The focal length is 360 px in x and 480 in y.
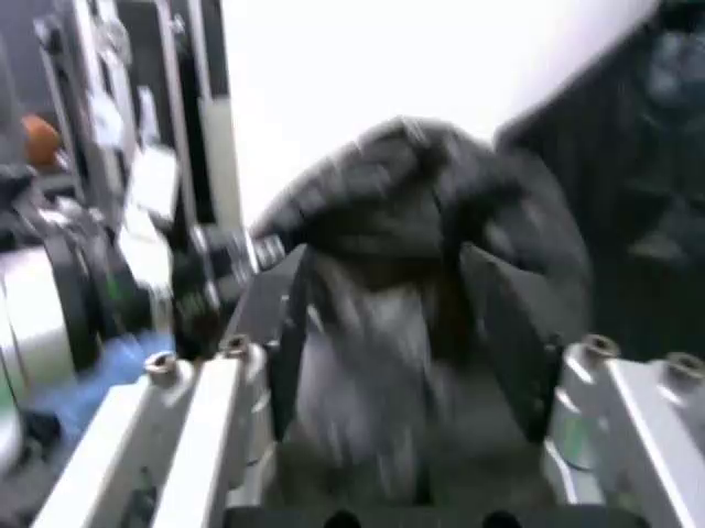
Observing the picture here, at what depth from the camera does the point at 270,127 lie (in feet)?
2.359

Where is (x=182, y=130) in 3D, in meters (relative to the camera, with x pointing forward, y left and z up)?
(1.066, 0.494, 0.305)

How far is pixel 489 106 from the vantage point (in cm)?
44.5

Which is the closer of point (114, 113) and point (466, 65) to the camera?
point (466, 65)

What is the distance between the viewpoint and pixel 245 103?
2.473ft

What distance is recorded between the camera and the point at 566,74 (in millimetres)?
385

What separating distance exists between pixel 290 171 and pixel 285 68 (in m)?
0.141

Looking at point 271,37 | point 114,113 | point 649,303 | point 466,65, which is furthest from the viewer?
point 114,113

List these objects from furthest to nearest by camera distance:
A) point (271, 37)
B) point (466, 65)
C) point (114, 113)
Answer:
point (114, 113), point (271, 37), point (466, 65)

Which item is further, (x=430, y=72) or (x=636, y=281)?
(x=430, y=72)

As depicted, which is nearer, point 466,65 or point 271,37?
point 466,65

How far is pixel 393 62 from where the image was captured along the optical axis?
51.6 cm

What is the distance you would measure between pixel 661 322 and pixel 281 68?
24.42 inches

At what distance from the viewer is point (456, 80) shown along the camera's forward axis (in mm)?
465

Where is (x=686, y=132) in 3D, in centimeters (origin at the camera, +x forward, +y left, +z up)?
(30.3, -29.2, 8.6)

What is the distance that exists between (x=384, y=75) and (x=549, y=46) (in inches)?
8.65

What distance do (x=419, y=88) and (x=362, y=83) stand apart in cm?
10.0

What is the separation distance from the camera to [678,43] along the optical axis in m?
0.301

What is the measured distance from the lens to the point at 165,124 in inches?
39.86

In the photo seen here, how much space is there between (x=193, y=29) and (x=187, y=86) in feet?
0.405

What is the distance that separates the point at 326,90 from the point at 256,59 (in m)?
0.191

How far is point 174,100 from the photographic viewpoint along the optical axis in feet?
3.345

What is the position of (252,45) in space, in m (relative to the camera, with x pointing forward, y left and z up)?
(0.700, 0.186, 0.325)
